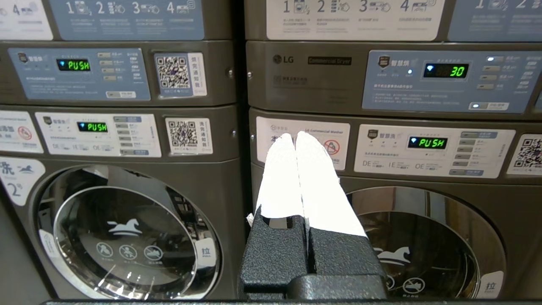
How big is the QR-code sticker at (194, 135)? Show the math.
Real size ≈ 9.8 cm
Opposite edges: (168, 136), (211, 135)
Size in the image = √((211 - 168)² + (136 - 135)²) = 43 px
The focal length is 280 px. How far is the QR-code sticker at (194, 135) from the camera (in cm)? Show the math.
Distance = focal length × real size / size in the image = 280 × 9.8 / 43 = 63.8 cm
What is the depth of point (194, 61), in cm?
55.2
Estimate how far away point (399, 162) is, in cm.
55.8
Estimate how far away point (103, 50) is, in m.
0.543
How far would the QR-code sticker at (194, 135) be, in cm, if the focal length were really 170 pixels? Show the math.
Distance = focal length × real size / size in the image = 170 × 9.8 / 43 = 38.7 cm
